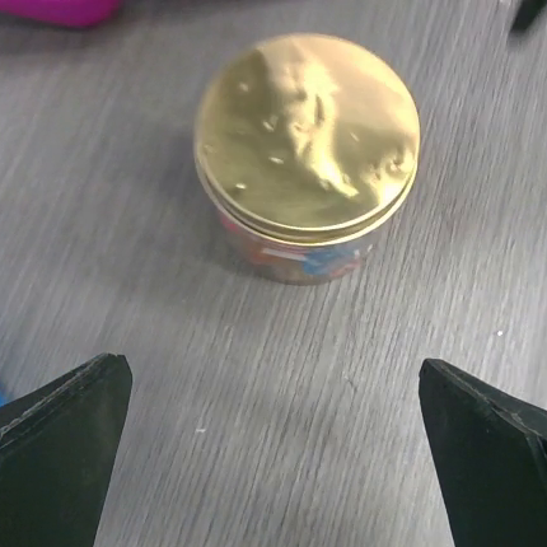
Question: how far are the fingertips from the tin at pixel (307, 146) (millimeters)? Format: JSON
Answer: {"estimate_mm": 81}

